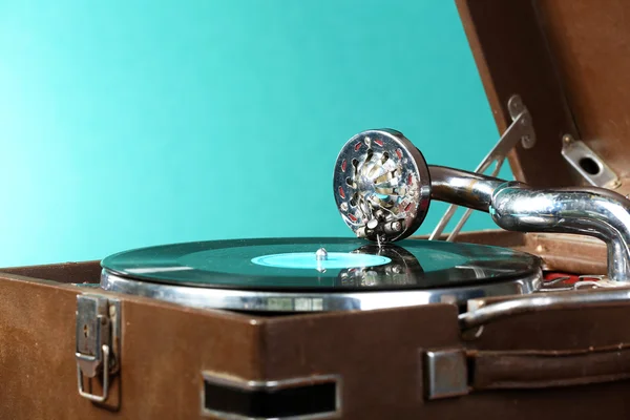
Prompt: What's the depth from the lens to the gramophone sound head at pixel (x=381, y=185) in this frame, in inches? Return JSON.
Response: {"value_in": 39.4}

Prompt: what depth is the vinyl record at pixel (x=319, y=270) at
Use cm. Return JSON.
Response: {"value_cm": 90.0}

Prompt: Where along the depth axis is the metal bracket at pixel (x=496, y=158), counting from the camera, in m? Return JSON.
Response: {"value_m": 1.206}

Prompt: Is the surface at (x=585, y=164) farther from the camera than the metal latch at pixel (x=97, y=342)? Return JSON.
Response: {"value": true}

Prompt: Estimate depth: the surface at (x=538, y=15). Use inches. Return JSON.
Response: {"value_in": 47.1}

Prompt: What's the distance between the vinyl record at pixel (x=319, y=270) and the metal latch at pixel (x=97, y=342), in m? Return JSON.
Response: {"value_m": 0.129}

